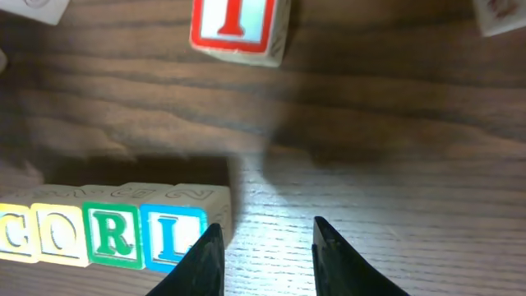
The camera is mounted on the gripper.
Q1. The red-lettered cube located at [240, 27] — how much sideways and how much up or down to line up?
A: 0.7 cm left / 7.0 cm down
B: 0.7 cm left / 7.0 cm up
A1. B

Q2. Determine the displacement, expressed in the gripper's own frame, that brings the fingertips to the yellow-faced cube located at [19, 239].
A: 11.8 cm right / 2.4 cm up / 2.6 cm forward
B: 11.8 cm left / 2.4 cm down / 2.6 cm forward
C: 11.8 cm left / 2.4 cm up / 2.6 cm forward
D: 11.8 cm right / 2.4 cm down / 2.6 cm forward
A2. B

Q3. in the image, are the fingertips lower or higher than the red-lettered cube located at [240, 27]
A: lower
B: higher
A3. A

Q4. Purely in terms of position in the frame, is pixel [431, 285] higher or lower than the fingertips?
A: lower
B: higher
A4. A

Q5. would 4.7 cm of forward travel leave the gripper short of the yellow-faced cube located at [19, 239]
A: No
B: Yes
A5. A

